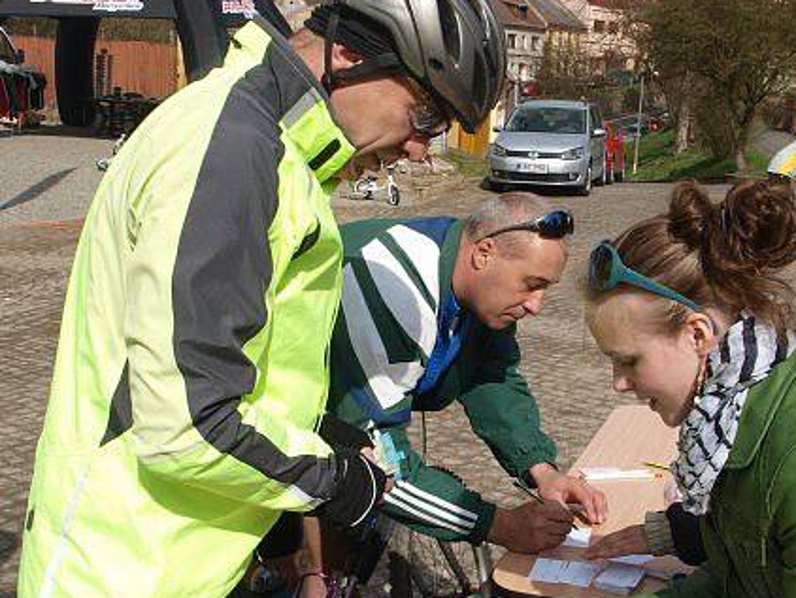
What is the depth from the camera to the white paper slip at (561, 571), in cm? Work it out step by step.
Edges: (530, 569), (598, 574)
Real size parallel to the image plane: about 17.4 cm
Size in the image = sqrt((598 - 530)^2 + (574 - 569)^2) = 68 px
Focal length: about 1110 px
Distance = focal length * real size / size in the image = 1110 * 17.4 / 68 = 284.0 cm
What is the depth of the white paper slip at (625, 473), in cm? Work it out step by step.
Edges: (581, 475), (657, 473)
Real size parallel to the image plane: about 24.1 cm
Size in the image = sqrt((657 - 581)^2 + (475 - 473)^2) = 76 px
Distance = focal length * real size / size in the image = 1110 * 24.1 / 76 = 352.0 cm
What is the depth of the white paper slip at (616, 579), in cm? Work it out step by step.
Edges: (597, 574), (640, 583)
Real size parallel to the image plane: about 11.1 cm
Size in the image = sqrt((640 - 597)^2 + (583 - 574)^2) = 44 px
Distance = focal length * real size / size in the image = 1110 * 11.1 / 44 = 280.0 cm
